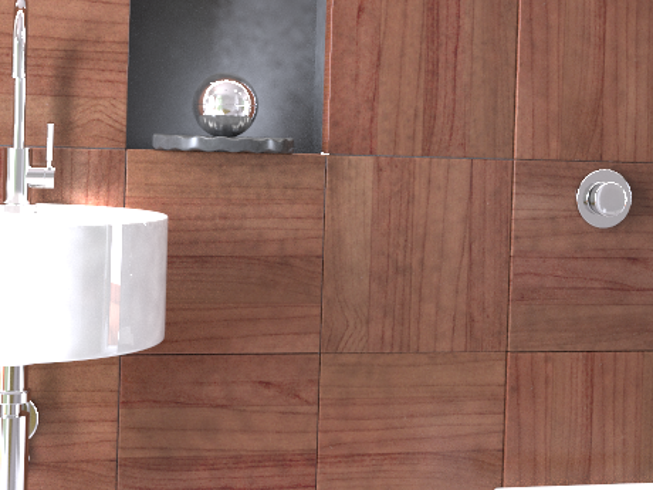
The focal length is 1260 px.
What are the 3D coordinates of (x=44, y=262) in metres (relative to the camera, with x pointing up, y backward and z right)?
(-0.02, -1.52, -0.34)

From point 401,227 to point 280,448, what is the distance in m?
0.40

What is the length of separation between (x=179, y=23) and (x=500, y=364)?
2.53ft

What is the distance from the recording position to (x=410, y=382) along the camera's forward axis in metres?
2.07

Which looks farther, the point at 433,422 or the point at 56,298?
the point at 433,422

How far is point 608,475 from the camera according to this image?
2.16 m

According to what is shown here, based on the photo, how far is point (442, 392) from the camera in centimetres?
208

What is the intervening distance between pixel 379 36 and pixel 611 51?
0.40 m

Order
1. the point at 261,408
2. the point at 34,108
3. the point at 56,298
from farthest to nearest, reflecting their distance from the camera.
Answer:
the point at 261,408
the point at 34,108
the point at 56,298

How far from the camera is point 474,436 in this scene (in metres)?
2.10

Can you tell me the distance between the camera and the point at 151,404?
1976 millimetres

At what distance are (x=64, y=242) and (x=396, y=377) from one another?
2.36ft

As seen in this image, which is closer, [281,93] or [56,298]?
[56,298]

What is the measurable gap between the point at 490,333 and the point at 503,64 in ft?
1.45

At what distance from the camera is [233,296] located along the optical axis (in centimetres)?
199

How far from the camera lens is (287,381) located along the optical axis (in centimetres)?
202

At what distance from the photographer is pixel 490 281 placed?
2.08 m

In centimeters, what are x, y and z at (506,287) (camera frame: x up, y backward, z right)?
(-7, -209, 30)

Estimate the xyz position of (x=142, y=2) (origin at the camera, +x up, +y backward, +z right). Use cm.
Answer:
(40, -203, -30)

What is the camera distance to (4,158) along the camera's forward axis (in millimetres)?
1836

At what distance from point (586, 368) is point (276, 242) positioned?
573 mm

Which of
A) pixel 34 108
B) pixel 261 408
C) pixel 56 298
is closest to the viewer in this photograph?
pixel 56 298
